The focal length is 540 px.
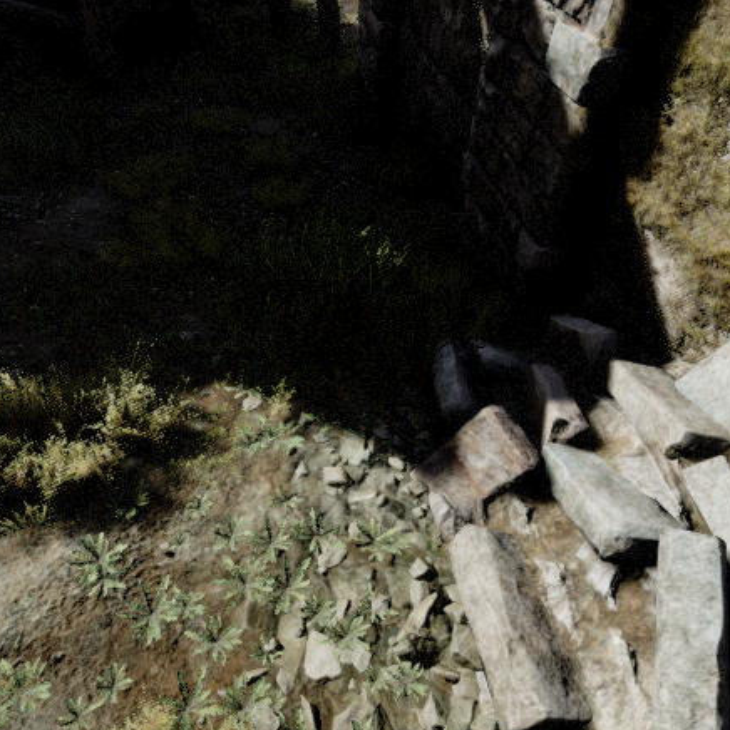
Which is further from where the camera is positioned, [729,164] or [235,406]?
[235,406]

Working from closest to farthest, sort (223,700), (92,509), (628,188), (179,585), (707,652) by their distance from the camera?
(707,652) < (223,700) < (179,585) < (92,509) < (628,188)

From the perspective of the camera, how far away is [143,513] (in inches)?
105

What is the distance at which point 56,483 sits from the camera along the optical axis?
8.64 feet

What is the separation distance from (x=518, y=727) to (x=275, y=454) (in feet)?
5.32

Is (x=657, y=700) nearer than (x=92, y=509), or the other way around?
(x=657, y=700)

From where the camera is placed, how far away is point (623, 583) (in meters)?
2.19

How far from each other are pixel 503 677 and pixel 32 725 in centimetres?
165

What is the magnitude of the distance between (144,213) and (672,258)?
189 inches

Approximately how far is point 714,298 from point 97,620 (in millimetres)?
3184

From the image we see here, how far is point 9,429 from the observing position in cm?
287

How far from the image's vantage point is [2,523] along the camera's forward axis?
2.47 meters

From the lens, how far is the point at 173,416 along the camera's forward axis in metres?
3.03

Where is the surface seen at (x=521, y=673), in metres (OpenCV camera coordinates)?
(0.52, 1.02, 1.97)

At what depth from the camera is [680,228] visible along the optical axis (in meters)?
2.84

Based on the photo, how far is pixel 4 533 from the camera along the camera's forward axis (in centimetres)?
252

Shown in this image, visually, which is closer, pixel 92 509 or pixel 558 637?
pixel 558 637

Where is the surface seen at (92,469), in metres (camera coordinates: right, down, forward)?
(-1.38, 0.51, 2.71)

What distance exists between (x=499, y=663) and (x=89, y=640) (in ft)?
5.15

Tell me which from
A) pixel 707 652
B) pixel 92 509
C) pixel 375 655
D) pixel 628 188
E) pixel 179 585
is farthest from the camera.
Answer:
pixel 628 188

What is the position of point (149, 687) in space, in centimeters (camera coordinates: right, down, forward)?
(-81, 118, 209)

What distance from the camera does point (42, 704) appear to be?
2.02 m

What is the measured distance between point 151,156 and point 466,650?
21.9 feet
